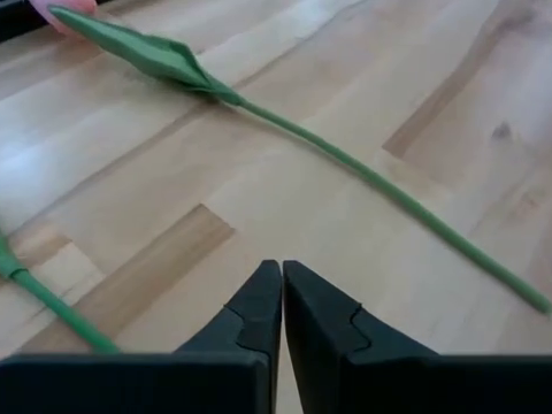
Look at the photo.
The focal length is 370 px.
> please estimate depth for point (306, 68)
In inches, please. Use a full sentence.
From where the picture was taken, point (306, 68) is about 9.7 in away.
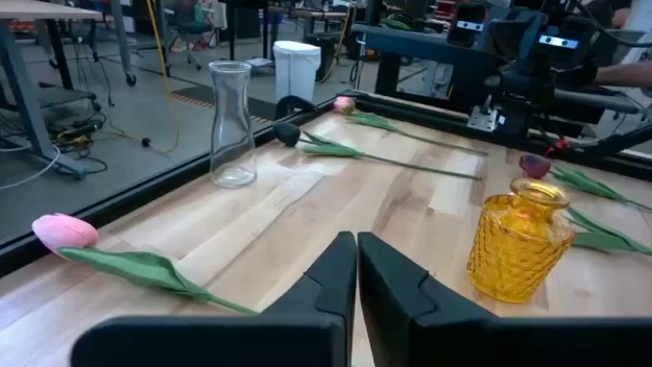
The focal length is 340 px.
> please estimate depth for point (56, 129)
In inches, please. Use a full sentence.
From where the picture was taken, point (56, 129) is about 95.8 in away.
